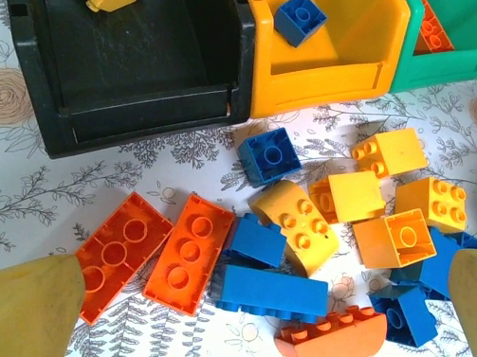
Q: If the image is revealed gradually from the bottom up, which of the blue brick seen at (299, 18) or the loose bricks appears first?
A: the loose bricks
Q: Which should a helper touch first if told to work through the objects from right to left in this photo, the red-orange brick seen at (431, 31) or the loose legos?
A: the red-orange brick
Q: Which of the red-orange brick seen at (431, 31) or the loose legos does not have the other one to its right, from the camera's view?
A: the red-orange brick
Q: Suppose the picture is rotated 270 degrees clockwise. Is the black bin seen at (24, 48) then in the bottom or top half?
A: bottom
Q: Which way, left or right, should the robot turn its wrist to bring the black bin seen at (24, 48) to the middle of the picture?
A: left
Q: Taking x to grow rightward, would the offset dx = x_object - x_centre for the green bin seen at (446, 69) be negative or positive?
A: positive
